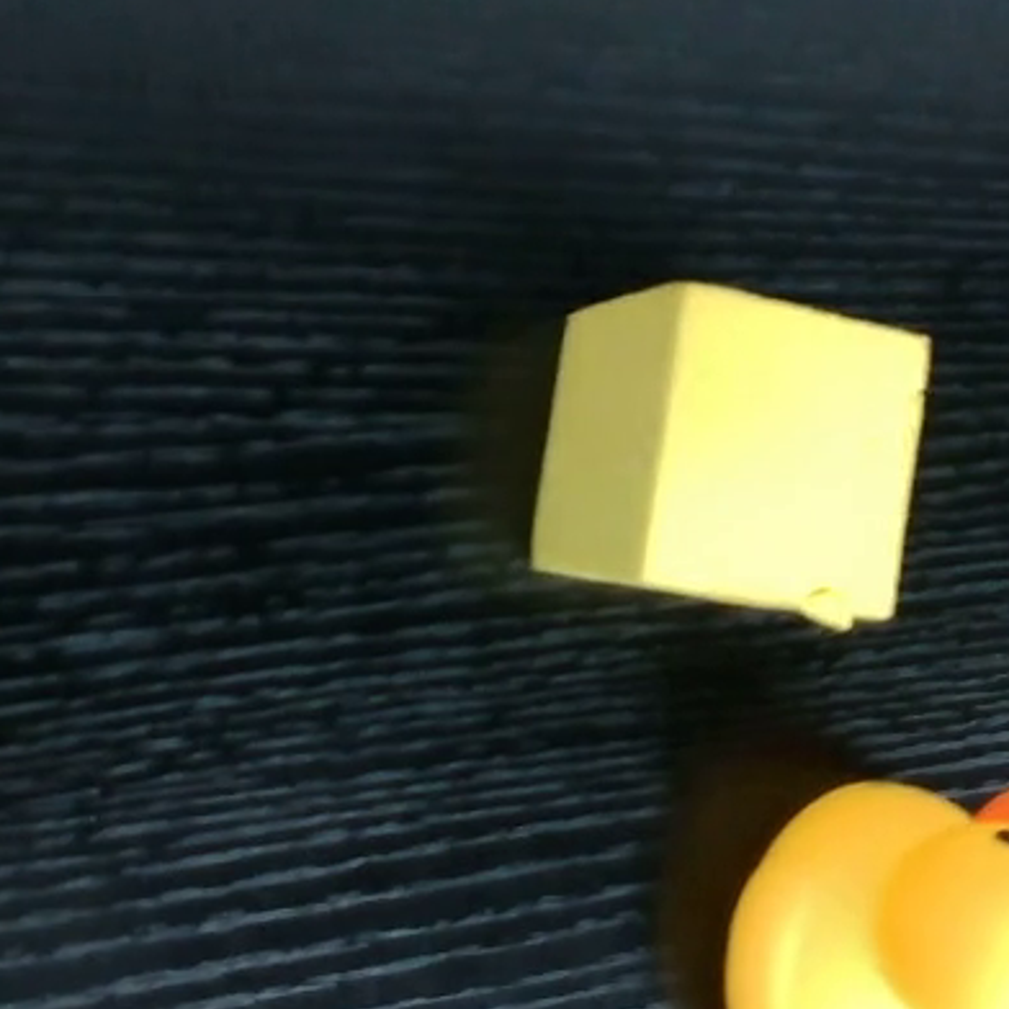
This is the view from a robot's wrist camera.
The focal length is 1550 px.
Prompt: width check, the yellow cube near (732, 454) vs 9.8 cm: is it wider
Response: No.

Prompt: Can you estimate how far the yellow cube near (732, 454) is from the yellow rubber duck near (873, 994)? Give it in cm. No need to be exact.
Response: 8 cm.

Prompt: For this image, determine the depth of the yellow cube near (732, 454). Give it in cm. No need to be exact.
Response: 19 cm.

